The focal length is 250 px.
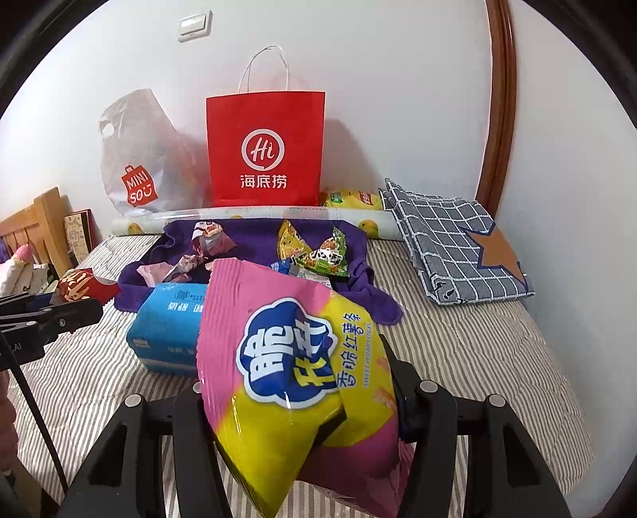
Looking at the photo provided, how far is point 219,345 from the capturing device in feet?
0.249

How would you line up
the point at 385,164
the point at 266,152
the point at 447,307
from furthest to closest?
the point at 385,164, the point at 266,152, the point at 447,307

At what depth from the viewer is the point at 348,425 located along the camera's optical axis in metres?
0.063

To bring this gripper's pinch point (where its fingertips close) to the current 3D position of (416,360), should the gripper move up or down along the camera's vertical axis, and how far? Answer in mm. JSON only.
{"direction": "down", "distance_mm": 56}

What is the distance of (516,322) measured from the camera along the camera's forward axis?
296mm

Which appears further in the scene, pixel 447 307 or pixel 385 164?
pixel 385 164

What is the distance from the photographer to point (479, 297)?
1.020 ft

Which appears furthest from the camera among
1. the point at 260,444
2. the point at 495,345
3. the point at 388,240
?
the point at 388,240

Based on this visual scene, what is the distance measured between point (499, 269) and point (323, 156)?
0.457m

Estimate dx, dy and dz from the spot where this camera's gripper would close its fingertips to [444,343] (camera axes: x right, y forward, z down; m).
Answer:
(0.160, 0.136, 0.046)

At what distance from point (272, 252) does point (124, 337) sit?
0.858 feet

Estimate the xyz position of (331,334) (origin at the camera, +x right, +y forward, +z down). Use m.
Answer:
(0.006, 0.080, 0.019)

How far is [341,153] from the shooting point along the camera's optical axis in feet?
1.746

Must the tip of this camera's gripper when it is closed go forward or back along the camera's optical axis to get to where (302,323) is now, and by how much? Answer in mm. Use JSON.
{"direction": "back", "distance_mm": 49}

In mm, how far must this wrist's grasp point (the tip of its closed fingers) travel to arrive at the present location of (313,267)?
201

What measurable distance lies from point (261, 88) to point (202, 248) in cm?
40.4

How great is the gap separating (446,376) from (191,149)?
2.264 ft

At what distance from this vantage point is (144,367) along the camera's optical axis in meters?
0.209

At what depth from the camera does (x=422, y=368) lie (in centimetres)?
23.6

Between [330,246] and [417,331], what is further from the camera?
[330,246]

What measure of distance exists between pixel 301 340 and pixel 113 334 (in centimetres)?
30.9

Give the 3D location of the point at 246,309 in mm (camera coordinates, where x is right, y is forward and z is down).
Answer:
(-24, 83, 11)

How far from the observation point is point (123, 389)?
17.9cm

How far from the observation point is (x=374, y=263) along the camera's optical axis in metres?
0.402

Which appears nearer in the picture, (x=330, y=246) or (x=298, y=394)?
(x=298, y=394)

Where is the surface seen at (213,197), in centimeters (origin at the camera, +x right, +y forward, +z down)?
(-21.7, 47.6, -17.0)

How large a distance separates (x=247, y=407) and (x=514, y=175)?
714 millimetres
